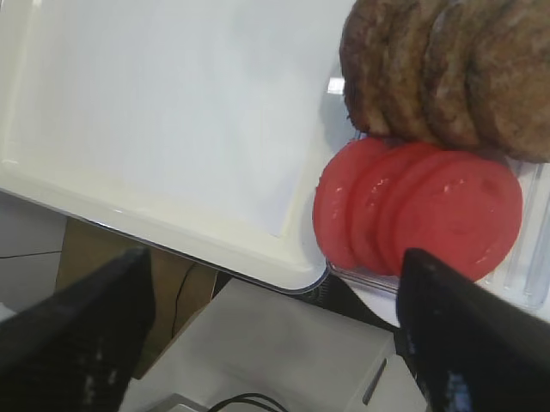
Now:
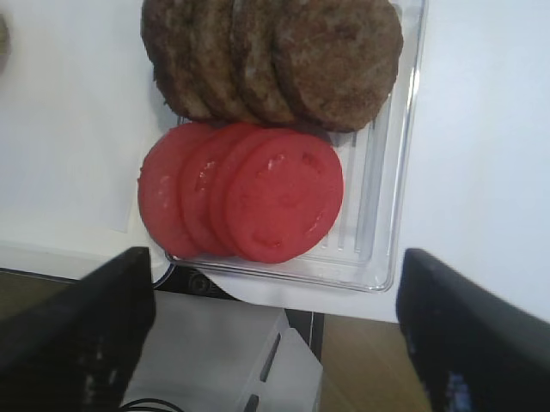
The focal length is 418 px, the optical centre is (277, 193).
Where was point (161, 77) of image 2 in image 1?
[351, 92]
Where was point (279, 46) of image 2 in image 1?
[478, 68]
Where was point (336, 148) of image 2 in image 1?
[519, 179]
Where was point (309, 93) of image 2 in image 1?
[504, 117]
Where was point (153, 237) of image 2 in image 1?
[319, 245]
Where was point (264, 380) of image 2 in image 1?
[366, 403]
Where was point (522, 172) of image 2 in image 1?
out of view
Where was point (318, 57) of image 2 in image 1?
[519, 81]
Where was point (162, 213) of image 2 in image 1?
[332, 222]
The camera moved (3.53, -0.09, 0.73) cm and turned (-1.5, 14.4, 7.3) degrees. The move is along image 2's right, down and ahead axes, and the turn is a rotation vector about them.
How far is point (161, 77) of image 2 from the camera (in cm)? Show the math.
In image 1: (351, 92)
Lens distortion: small
With the camera's turn undone = (351, 92) rotated by (1.5, -14.4, -7.3) degrees = (231, 79)
Shift in x = 231 − 161 = 70 px
Pixels from centre = 231 − 277 = -46 px
Depth = (focal length × move right − pixels from centre × move ahead) ÷ shift = (418 × 3.53 − (-46) × 0.73) ÷ 70 = (1475.54 − (-33.58)) ÷ 70 = 1509.12 ÷ 70 = 21.6 cm
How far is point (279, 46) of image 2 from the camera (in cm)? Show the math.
In image 1: (478, 68)
Lens distortion: small
With the camera's turn undone = (478, 68) rotated by (1.5, -14.4, -7.3) degrees = (345, 50)
Shift in x = 345 − 279 = 66 px
Pixels from centre = 345 − 277 = 68 px
Depth = (focal length × move right − pixels from centre × move ahead) ÷ shift = (418 × 3.53 − 68 × 0.73) ÷ 66 = (1475.54 − 49.64) ÷ 66 = 1425.9 ÷ 66 = 21.6 cm
